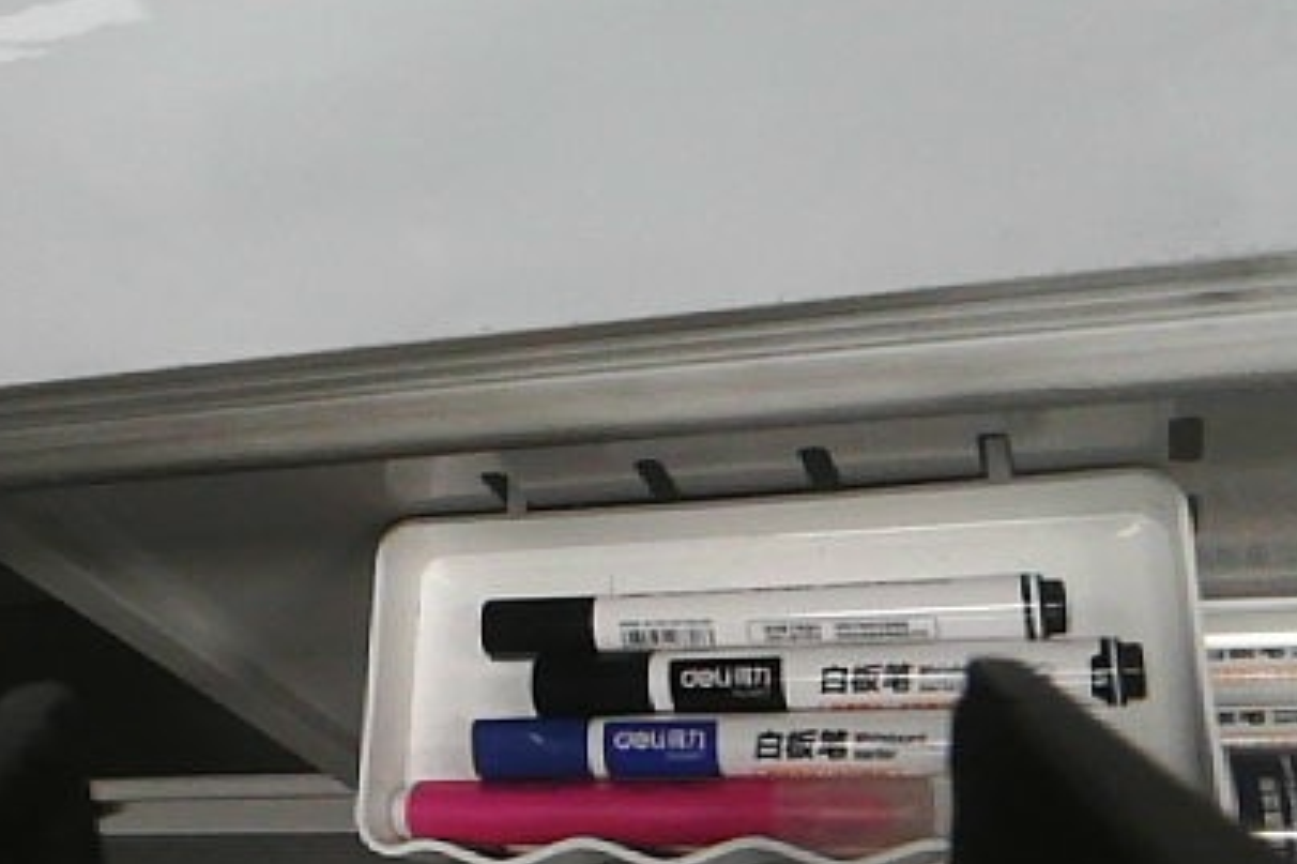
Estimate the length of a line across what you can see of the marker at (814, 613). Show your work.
Actual size ≈ 14.6 cm
Endpoints: (482, 626), (1063, 604)
Apparent size = √((1063 − 482)² + (626 − 604)²) = 581 px
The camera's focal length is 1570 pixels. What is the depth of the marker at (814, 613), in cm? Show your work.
Distance = focal length × actual size / apparent size = 1570 × 14.6 / 581 = 39.5 cm
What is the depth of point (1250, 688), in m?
0.427
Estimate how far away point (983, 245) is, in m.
0.232
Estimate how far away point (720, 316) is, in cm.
24.7
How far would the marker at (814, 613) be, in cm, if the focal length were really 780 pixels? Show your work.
Distance = focal length × actual size / apparent size = 780 × 14.6 / 581 = 19.6 cm
